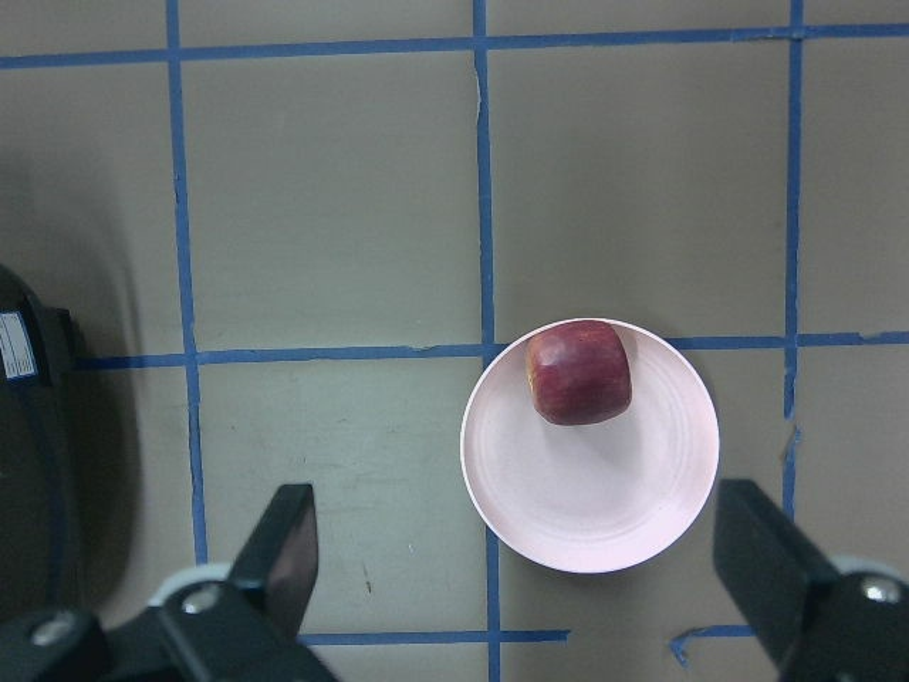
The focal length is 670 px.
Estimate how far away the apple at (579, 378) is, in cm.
47.3
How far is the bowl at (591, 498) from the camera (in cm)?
51.4
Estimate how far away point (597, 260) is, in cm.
52.4
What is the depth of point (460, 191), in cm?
52.2
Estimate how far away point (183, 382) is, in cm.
53.5
